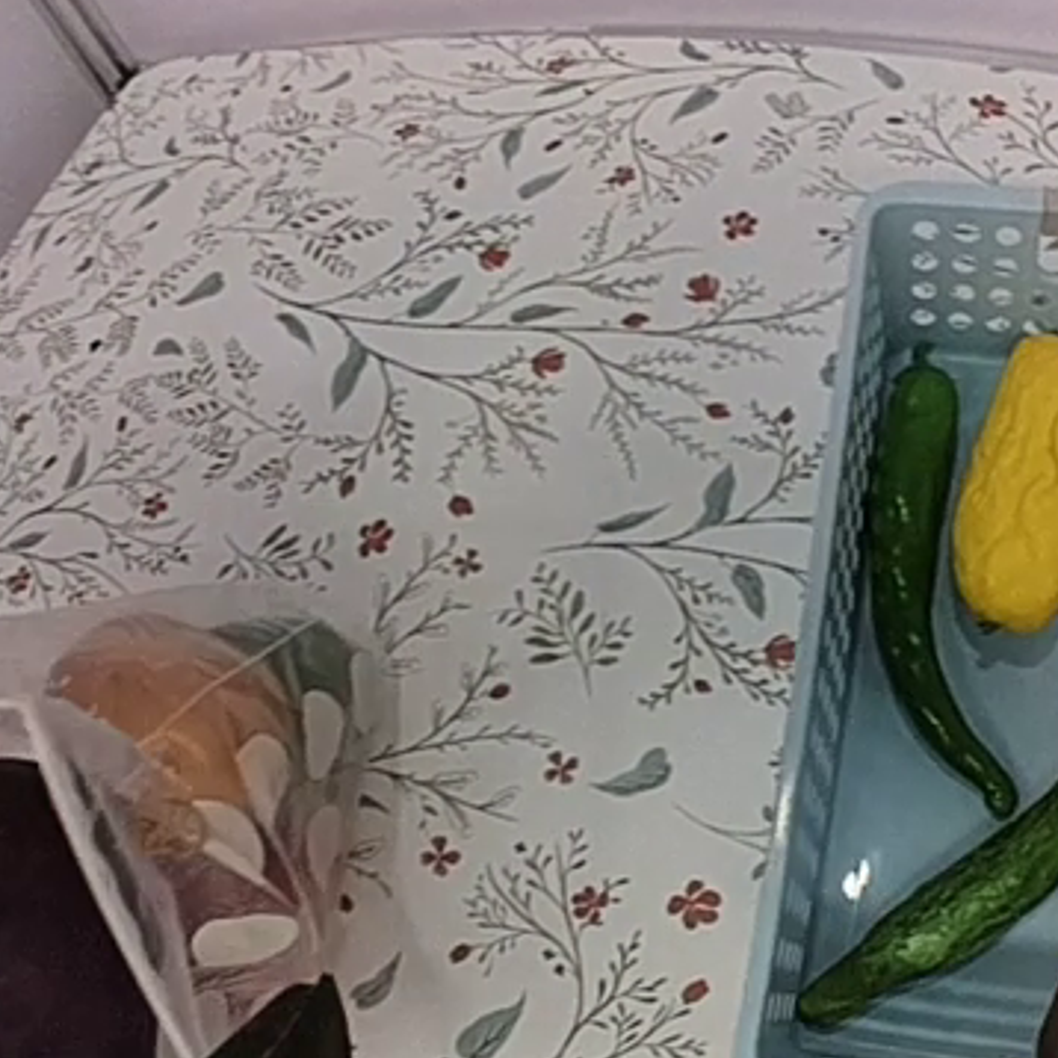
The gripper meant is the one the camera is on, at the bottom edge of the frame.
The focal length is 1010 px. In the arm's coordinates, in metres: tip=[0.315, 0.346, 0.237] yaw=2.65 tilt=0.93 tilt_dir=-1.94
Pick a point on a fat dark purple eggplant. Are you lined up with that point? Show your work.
Fat dark purple eggplant: pixel (16, 956)
Where the gripper would land, going straight down: (807, 1013)
Error right in the picture ≈ -0.182 m
Error up in the picture ≈ 0.001 m
Picture right, in the arm's axes = (cos(yaw), sin(yaw)) = (cos(2.65), sin(2.65)) = (-0.882, 0.472)
Picture up, in the arm's axes = (-sin(yaw), cos(yaw)) = (-0.472, -0.882)
Move = error right * picture right + error up * picture up = -0.182 * (-0.882, 0.472) + 0.001 * (-0.472, -0.882) = (0.160, -0.087) m
Goal = tip + move = (0.315, 0.346) + (0.160, -0.087) = (0.475, 0.259) m
Length of the move = sqrt(0.160^2 + (-0.087)^2) = 0.182 m
Lined up (within 0.02 m)? 0.182 >= 0.02, so no
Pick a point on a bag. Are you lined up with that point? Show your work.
Bag: pixel (199, 725)
Where the gripper would land, going straight down: (807, 1013)
Error right in the picture ≈ -0.157 m
Error up in the picture ≈ 0.073 m
Picture right, in the arm's axes = (cos(yaw), sin(yaw)) = (cos(2.65), sin(2.65)) = (-0.882, 0.472)
Picture up, in the arm's axes = (-sin(yaw), cos(yaw)) = (-0.472, -0.882)
Move = error right * picture right + error up * picture up = -0.157 * (-0.882, 0.472) + 0.073 * (-0.472, -0.882) = (0.104, -0.138) m
Goal = tip + move = (0.315, 0.346) + (0.104, -0.138) = (0.419, 0.208) m
Length of the move = sqrt(0.104^2 + (-0.138)^2) = 0.173 m
Lined up (within 0.02 m)? 0.173 >= 0.02, so no
